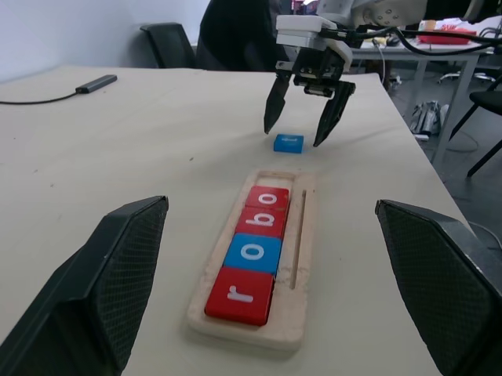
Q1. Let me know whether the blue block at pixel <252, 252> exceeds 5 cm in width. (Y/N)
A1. N

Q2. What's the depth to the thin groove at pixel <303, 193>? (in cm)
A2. The thin groove at pixel <303, 193> sits about 27 cm away.

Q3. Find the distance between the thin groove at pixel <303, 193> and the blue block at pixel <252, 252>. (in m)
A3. It's about 0.09 m.

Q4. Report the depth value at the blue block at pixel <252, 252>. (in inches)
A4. Roughly 8 in.

